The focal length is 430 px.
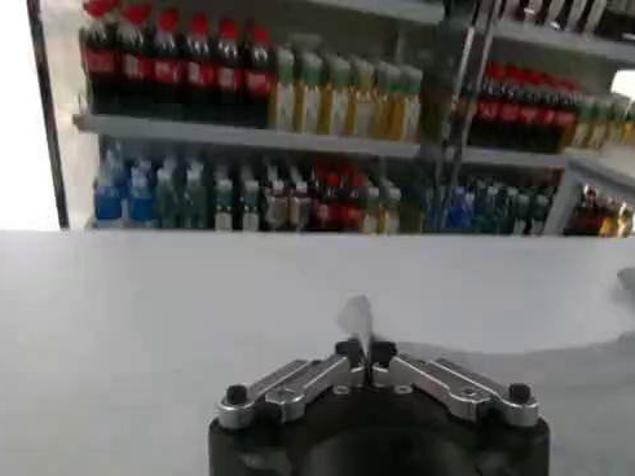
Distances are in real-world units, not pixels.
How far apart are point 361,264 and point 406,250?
64mm

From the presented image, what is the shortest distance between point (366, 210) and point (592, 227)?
92.4 centimetres

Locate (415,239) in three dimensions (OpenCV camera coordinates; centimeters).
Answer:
(10.7, 0.2, 45.6)

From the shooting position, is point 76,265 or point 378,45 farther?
point 378,45

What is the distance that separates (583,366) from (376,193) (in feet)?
3.306

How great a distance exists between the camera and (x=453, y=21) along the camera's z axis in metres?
1.092

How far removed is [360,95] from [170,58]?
0.478 metres

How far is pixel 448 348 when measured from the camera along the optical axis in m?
0.294

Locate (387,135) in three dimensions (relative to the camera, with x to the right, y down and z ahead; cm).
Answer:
(20.2, -29.4, 121.7)

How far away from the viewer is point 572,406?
0.838 ft

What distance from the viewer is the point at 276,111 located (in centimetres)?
112.0

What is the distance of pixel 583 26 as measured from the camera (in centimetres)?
125.6

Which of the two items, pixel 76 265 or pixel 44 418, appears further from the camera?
pixel 76 265

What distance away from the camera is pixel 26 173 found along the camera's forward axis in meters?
1.655

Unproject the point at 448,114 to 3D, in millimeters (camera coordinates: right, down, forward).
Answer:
(350, -330, 1125)

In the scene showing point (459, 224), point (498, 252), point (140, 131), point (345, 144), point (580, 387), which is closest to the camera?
point (580, 387)

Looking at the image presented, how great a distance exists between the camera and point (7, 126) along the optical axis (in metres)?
1.574

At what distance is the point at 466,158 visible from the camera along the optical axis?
129.1cm

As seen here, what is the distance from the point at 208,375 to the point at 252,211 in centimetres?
97.8

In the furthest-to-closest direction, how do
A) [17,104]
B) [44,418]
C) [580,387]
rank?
1. [17,104]
2. [580,387]
3. [44,418]

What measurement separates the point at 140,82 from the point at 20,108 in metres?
0.828

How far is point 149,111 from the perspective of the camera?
1062mm

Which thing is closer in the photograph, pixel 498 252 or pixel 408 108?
pixel 498 252
